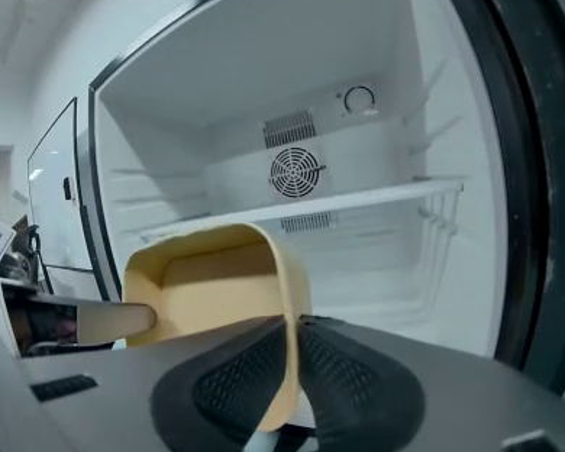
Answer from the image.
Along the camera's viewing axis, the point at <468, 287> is 15 centimetres out.
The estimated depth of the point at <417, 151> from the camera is 22 centimetres.
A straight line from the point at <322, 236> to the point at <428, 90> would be 26 centimetres long.
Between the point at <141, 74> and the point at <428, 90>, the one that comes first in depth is the point at <428, 90>.
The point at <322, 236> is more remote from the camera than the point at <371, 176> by 5 centimetres.
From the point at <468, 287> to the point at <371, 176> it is 21 centimetres.
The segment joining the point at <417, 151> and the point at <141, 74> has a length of 34 centimetres.
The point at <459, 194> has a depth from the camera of 14 centimetres.
